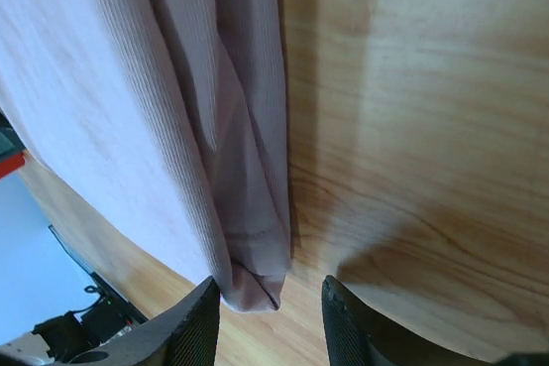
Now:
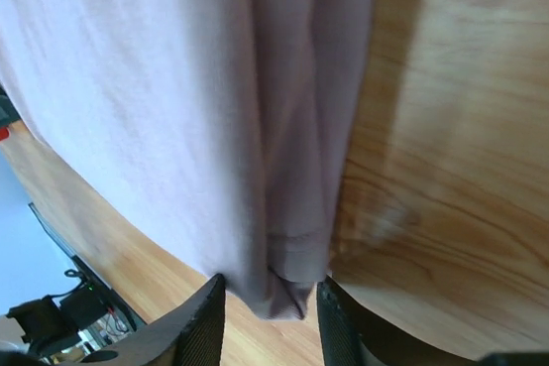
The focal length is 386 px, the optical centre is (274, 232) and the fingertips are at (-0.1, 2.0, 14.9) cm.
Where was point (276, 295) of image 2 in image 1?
[247, 287]
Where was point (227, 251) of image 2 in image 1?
[194, 249]
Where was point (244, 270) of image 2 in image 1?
[210, 265]
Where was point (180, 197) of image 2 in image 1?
[151, 207]
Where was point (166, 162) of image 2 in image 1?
[136, 178]
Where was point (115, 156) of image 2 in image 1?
[98, 176]
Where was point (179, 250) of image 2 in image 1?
[166, 256]
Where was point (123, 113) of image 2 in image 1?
[96, 140]
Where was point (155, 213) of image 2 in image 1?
[137, 223]
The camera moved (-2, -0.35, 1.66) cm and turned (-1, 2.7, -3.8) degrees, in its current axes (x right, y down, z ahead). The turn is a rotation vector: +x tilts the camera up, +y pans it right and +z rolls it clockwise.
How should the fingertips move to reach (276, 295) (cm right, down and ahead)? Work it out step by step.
Match in image 1: (247, 287)
Lens distortion: small
Corrected for the turn = (247, 287) rotated by (1, -2.7, 3.8) degrees = (225, 278)
Parallax in x = 225 − 276 = -51 px
Pixels from centre = 225 − 274 = -49 px
Depth = (focal length × move right − pixels from centre × move ahead) ÷ parallax = (386 × (-2) − (-49) × 1.66) ÷ (-51) = (-772 − (-81.34)) ÷ (-51) = -690.66 ÷ (-51) = 13.5 cm
Right of the camera = (x − centre x) × depth ÷ focal length = (276 − 274) × 13.5 ÷ 386 = 0.1 cm
Down from the camera = (y − centre y) × depth ÷ focal length = (295 − 232) × 13.5 ÷ 386 = 2.2 cm
Offset = (right, down, depth) − fingertips = (0.1, 2.2, 13.5) − (-0.1, 2.0, 14.9) = (0.2, 0.2, -1.4) cm
Between the fingers? yes
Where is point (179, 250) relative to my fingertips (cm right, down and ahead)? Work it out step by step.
Match in image 1: (166, 256)
Lens distortion: small
Corrected for the turn = (166, 256) rotated by (1, -2.7, 3.8) degrees = (145, 242)
Parallax in x = 145 − 179 = -34 px
Pixels from centre = 145 − 274 = -129 px
Depth = (focal length × move right − pixels from centre × move ahead) ÷ parallax = (386 × (-2) − (-129) × 1.66) ÷ (-34) = (-772 − (-214.14)) ÷ (-34) = -557.86 ÷ (-34) = 16.4 cm
Right of the camera = (x − centre x) × depth ÷ focal length = (179 − 274) × 16.4 ÷ 386 = -4.0 cm
Down from the camera = (y − centre y) × depth ÷ focal length = (250 − 232) × 16.4 ÷ 386 = 0.8 cm
Offset = (right, down, depth) − fingertips = (-4.0, 0.8, 16.4) − (-0.1, 2.0, 14.9) = (-3.9, -1.2, 1.5) cm
Between the fingers? no
